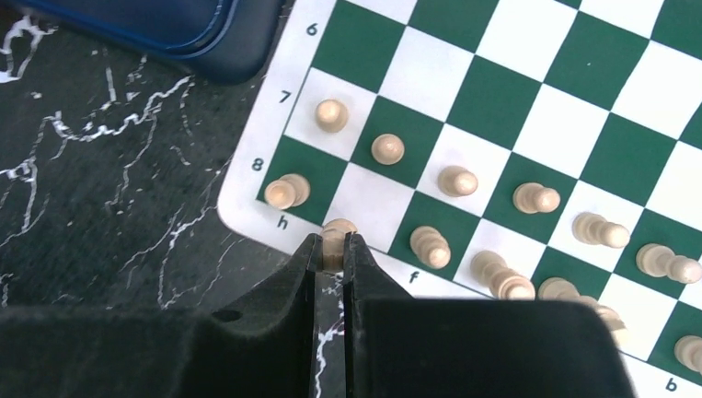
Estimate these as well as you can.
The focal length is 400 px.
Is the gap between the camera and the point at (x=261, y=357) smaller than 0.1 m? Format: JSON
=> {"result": true}
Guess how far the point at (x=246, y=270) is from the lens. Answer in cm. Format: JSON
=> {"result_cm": 21.5}
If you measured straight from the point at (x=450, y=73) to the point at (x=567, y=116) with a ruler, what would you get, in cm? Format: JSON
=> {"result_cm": 6.3}
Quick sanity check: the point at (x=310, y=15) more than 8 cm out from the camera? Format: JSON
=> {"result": true}
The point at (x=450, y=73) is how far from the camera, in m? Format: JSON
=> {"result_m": 0.199}
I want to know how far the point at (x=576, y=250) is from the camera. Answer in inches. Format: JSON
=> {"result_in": 8.0}
